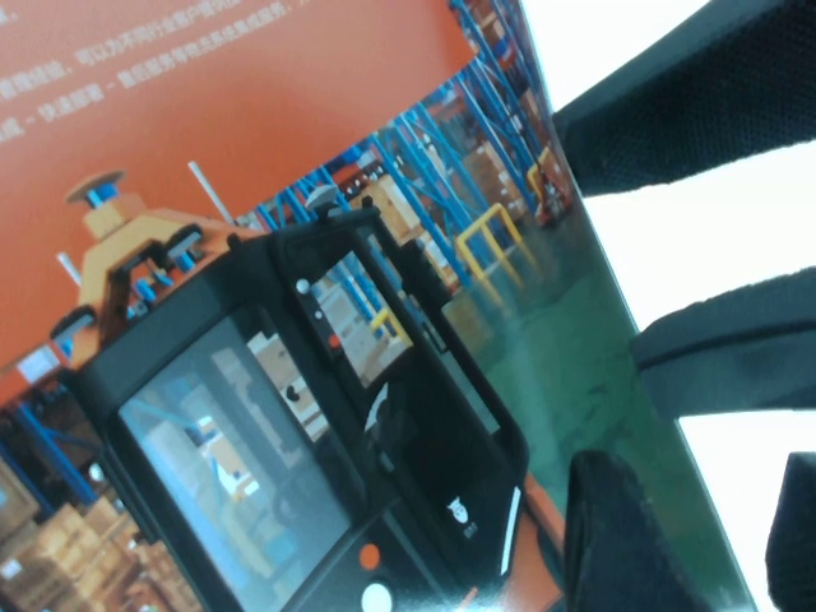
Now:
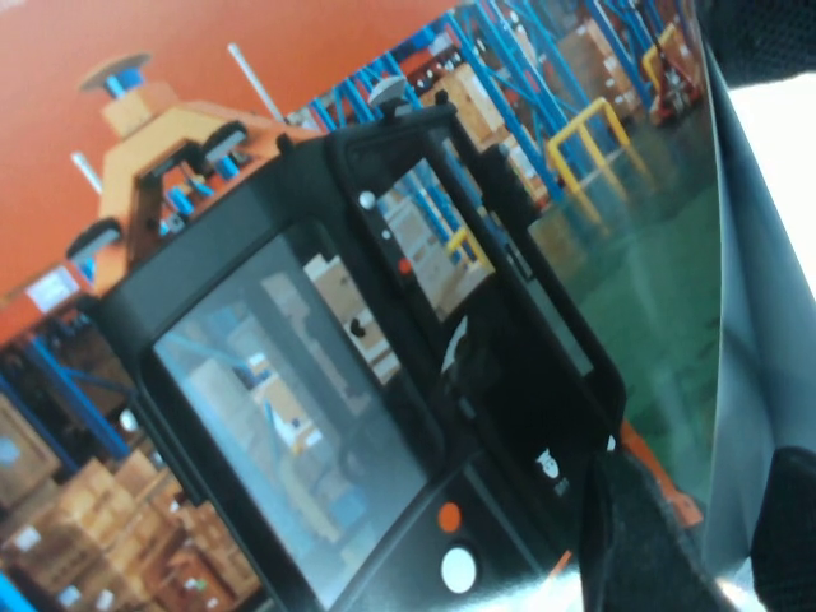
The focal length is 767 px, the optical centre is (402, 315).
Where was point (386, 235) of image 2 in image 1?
[319, 315]
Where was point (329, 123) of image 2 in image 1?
[272, 223]
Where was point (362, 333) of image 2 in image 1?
[297, 398]
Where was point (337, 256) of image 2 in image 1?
[276, 334]
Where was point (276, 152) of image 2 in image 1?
[226, 248]
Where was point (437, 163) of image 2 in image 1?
[363, 255]
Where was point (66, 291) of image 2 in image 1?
[49, 365]
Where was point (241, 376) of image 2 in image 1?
[191, 435]
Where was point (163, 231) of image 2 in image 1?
[130, 315]
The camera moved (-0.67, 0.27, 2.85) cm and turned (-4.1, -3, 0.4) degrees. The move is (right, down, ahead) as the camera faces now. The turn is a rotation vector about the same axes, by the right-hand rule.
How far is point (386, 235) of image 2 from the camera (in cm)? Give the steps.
Same point in image 1: (319, 315)
Lens distortion: small
Without the rotation = (319, 315) rotated by (4.1, 3, -0.4) degrees = (359, 261)
Parallax in x = 359 - 386 = -27 px
Pixels from centre = 359 - 402 = -43 px
Depth = (focal length * move right - pixels from centre * move ahead) / parallax = (767 * (-0.67) - (-43) * 2.85) / (-27) = (-513.89 - (-122.55)) / (-27) = -391.34 / (-27) = 14.5 cm
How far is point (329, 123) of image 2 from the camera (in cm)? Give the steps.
Same point in image 1: (272, 223)
Lens distortion: small
Without the rotation = (272, 223) rotated by (4.1, 3, -0.4) degrees = (311, 168)
Parallax in y = 168 - 123 = 45 px
Pixels from centre = 168 - 315 = -147 px
Depth = (focal length * move down - pixels from centre * move ahead) / parallax = (767 * 0.27 - (-147) * 2.85) / 45 = (207.09 - (-418.95)) / 45 = 626.04 / 45 = 13.9 cm
